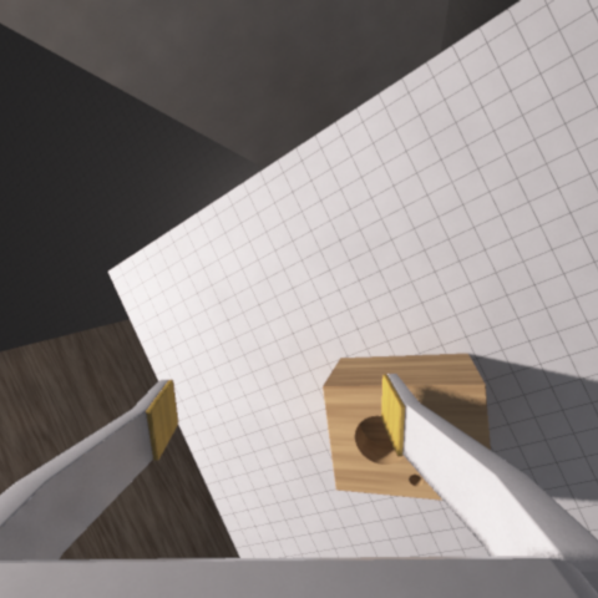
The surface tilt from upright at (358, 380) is 1°.
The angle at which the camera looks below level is 71°.
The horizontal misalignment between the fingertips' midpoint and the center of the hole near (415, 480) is 9cm.
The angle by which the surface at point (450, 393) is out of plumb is 89°.
